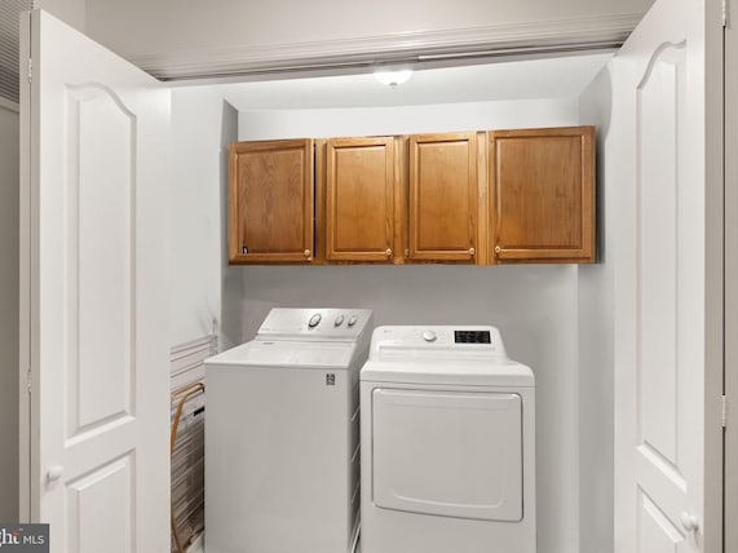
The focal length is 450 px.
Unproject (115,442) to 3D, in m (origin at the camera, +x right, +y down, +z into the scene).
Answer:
(-0.73, 0.48, 1.31)

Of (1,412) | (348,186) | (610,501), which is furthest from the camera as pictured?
(348,186)

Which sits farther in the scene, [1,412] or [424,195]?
[424,195]

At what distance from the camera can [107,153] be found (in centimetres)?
129

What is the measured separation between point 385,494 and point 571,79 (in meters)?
2.28

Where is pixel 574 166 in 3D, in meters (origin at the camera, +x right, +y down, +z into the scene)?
(1.03, -0.55, 2.24)

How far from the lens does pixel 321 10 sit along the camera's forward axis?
56.2 inches

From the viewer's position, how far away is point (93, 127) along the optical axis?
123 cm

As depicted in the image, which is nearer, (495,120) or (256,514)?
(256,514)

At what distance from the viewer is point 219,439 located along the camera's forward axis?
2121mm

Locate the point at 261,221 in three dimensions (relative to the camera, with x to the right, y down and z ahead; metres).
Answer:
(-0.61, -0.31, 2.56)

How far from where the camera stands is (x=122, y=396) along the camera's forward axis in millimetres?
1343

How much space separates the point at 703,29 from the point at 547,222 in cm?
142

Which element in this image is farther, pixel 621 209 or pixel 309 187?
pixel 309 187

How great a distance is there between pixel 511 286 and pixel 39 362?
2.35 metres

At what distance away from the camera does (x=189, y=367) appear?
2.37 metres

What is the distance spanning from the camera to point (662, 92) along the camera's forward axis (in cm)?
108

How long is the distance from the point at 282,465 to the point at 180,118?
5.88ft

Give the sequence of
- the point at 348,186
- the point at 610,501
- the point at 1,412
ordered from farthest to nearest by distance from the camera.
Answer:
the point at 348,186
the point at 610,501
the point at 1,412

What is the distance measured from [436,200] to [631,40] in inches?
49.0

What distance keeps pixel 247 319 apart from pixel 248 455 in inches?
42.9

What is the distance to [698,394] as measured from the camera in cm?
91

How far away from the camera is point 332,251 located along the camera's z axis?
2.51 meters
